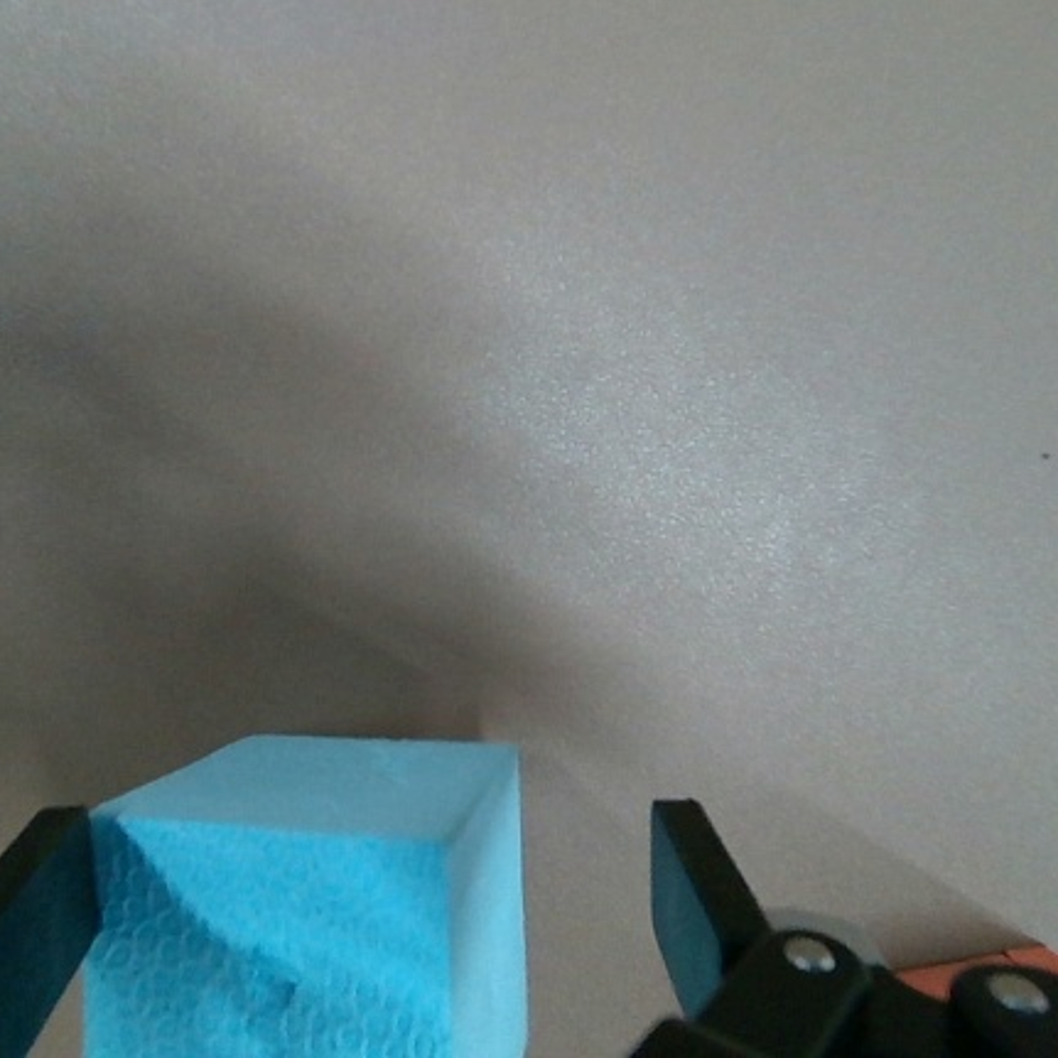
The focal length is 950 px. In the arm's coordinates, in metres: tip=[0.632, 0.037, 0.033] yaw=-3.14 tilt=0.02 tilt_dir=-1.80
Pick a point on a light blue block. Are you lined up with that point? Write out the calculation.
Light blue block: at (310, 897)
Going straight down, the gripper lands at: (374, 818)
Gap right in the image ≈ -0.007 m
Gap up in the image ≈ 0.003 m
Image right, in the arm's axes = (cos(yaw), sin(yaw)) = (cos(-3.14), sin(-3.14)) = (-1.000, -0.002)
Image up, in the arm's axes = (-sin(yaw), cos(yaw)) = (0.002, -1.000)
Move = gap right × image right + gap up × image up = -0.007 × (-1.000, -0.002) + 0.003 × (0.002, -1.000) = (0.007, -0.003) m
New position = tip + move = (0.632, 0.037) + (0.007, -0.003) = (0.639, 0.034) m
Length of the move = √(0.007² + (-0.003)²) = 0.008 m
Lined up (within 0.02 m)? 0.008 < 0.02, so yes
